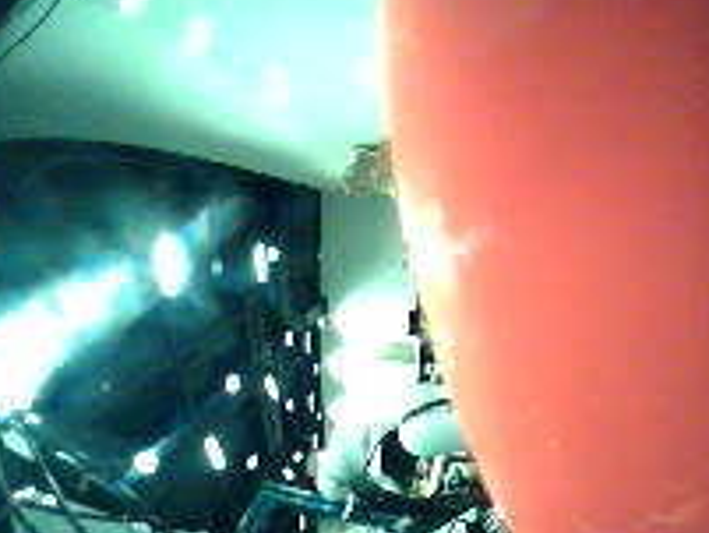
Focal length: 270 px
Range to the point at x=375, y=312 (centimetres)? 546.4
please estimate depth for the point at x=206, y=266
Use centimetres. 329.9
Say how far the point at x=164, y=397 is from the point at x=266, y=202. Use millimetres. 3130
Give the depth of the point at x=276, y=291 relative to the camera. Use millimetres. 4731
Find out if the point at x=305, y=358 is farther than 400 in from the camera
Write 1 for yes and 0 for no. 0
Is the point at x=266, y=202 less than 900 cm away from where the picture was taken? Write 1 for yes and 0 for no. 1
